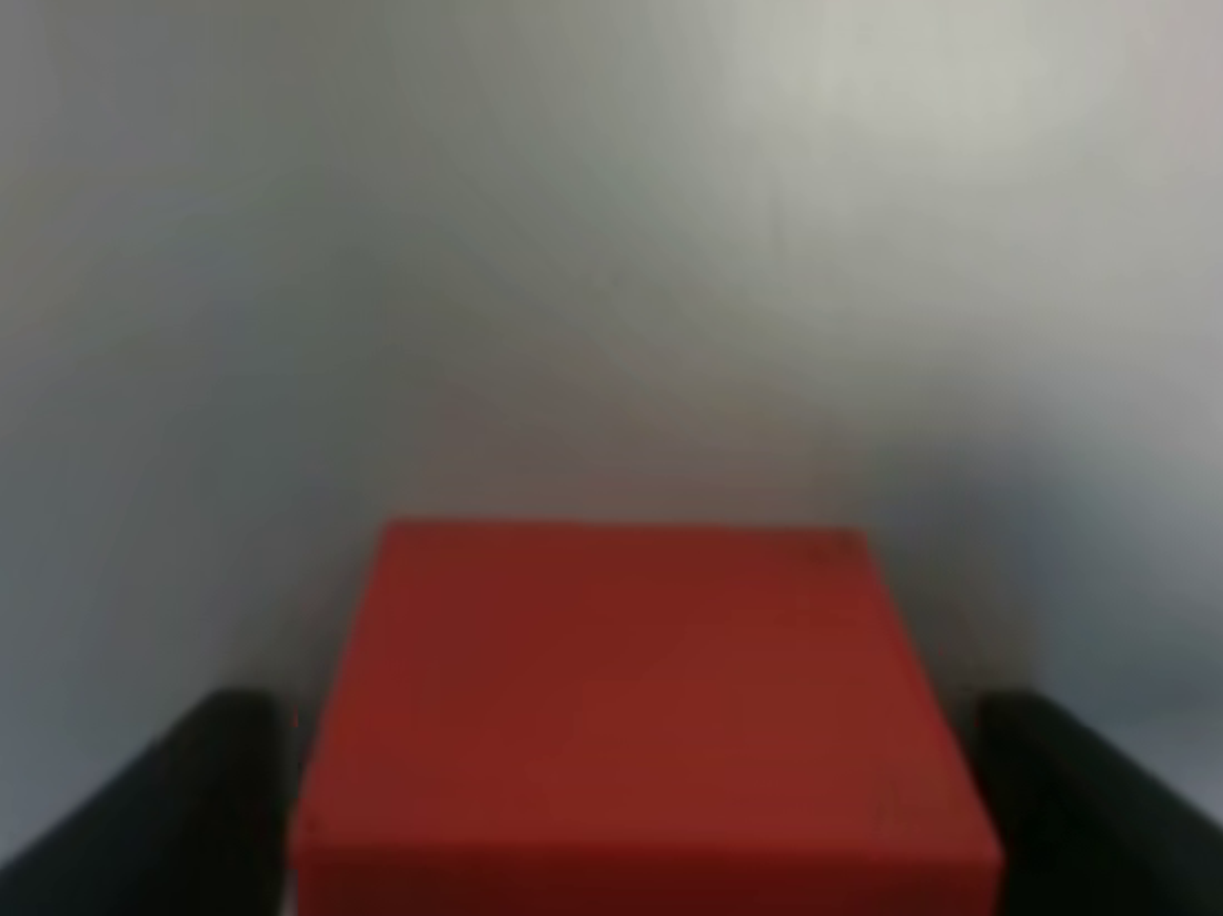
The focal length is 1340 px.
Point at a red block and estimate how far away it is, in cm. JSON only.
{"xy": [637, 719], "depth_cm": 9.6}
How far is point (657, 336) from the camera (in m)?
0.11
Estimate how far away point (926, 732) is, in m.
0.10
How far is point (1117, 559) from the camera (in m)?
0.12
